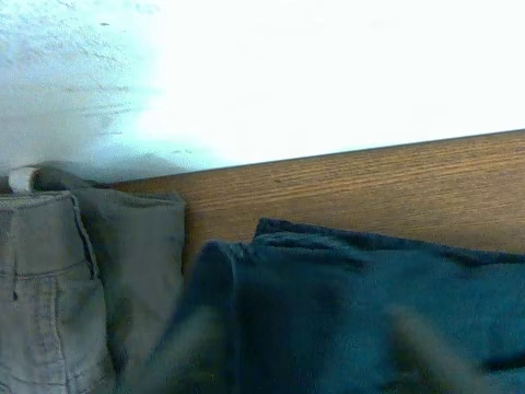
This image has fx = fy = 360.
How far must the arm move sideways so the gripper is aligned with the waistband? It comes to 157mm to the left.
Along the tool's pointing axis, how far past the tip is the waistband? That'd be 93mm.
